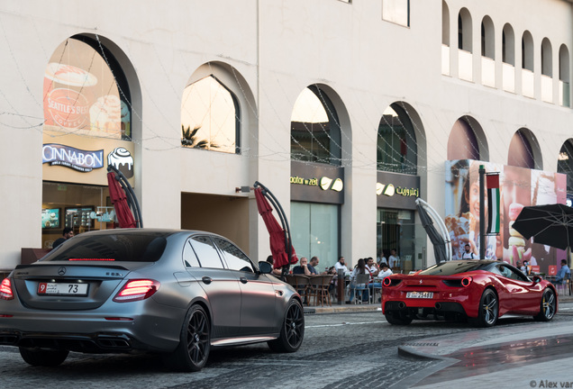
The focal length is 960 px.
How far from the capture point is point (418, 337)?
567 inches

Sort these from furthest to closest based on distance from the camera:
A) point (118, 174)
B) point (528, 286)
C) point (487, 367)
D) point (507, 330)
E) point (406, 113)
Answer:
point (406, 113)
point (118, 174)
point (528, 286)
point (507, 330)
point (487, 367)

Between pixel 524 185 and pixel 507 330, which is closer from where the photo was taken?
pixel 507 330

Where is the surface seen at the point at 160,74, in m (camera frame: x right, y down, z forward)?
(-3.67, -3.51, 27.94)

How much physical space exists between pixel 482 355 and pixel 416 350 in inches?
31.6

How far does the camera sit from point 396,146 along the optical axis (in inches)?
1490

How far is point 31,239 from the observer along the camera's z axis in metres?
24.3

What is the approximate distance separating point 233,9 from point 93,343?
22768mm

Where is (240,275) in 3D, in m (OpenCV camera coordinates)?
(-0.51, 0.89, 10.57)

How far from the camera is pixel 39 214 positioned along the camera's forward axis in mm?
24469

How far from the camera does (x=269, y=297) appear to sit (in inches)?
433

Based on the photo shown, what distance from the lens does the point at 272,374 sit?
9.35m

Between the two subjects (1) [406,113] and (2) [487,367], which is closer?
(2) [487,367]

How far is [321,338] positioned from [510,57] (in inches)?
1316

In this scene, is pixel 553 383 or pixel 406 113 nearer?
pixel 553 383

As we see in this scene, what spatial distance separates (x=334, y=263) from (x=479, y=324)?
60.8ft

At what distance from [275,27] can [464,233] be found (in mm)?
12403

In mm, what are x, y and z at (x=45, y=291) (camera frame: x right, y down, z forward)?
(-2219, 892, 8820)

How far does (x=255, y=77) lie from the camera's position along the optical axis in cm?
3094

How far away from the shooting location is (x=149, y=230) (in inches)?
390

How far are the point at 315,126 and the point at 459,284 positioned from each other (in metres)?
18.6

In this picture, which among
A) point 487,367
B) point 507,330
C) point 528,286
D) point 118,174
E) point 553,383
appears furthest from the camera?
point 118,174

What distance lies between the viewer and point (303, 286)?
25.7 m
